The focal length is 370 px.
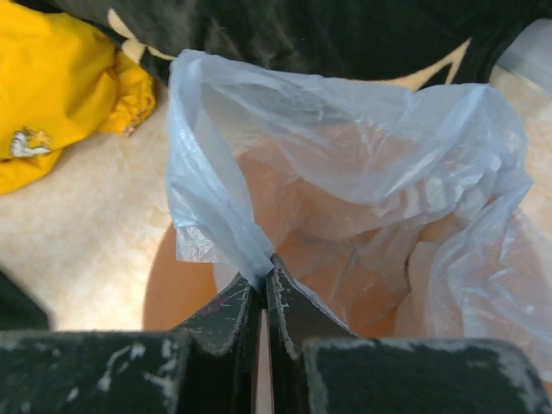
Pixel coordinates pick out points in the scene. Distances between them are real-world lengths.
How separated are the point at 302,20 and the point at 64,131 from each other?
383 mm

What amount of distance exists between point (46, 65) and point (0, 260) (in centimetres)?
30.6

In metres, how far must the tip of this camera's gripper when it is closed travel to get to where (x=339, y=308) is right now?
0.151

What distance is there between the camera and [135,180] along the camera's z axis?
1.810 ft

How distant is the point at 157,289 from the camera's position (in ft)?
0.795

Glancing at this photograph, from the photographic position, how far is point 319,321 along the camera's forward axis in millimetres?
82

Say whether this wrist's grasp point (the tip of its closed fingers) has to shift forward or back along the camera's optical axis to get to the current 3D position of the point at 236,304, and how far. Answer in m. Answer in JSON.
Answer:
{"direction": "back", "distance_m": 0.056}

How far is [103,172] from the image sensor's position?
568 millimetres

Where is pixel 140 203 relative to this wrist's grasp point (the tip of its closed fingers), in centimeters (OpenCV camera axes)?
(-19.3, -2.6, 39.1)

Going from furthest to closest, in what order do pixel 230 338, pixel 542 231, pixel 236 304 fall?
pixel 542 231, pixel 236 304, pixel 230 338

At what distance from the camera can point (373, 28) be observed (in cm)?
32.5

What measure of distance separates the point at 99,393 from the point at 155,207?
1.732 feet

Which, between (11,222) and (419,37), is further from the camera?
(11,222)

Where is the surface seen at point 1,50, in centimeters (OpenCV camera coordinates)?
(-39.2, -22.3, 52.5)

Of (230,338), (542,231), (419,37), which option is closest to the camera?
(230,338)

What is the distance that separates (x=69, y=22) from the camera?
1.746ft

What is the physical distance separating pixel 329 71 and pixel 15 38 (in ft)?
1.525

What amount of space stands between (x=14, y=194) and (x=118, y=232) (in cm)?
21.4

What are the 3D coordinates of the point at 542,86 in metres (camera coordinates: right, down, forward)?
(0.330, -0.149, 0.460)

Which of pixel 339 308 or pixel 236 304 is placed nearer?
pixel 236 304

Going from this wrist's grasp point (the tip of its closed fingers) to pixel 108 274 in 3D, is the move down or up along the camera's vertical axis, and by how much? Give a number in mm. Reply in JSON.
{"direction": "down", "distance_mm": 74}

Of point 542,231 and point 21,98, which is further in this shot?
point 21,98

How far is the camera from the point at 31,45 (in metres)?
0.519

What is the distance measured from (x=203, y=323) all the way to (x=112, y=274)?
49.6 centimetres

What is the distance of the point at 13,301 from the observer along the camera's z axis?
0.168 meters

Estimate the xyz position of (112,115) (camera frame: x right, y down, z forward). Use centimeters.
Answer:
(-25.0, -14.1, 56.9)

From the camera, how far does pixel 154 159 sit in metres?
0.553
